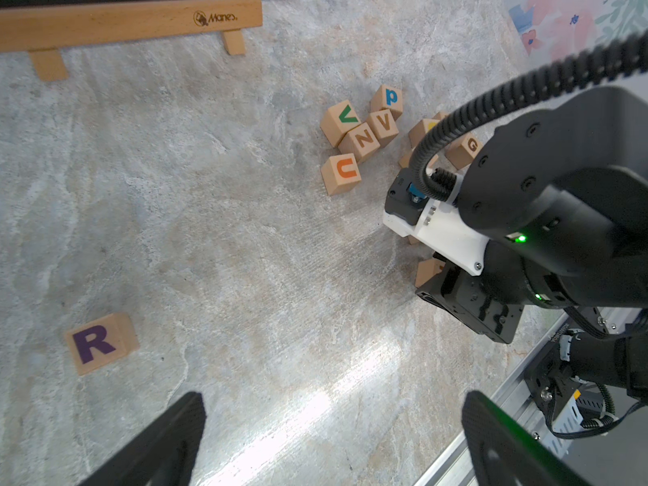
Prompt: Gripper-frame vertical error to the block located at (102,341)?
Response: Down by 1.9 inches

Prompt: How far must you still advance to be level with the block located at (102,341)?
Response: ~3.0 inches

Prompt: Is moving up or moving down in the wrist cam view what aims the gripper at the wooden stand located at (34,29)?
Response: Up

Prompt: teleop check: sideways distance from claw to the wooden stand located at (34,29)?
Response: Left by 7.9 inches

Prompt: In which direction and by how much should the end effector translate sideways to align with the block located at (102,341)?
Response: Left by 6.3 inches

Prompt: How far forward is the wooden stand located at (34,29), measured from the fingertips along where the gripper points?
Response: ~6.4 inches

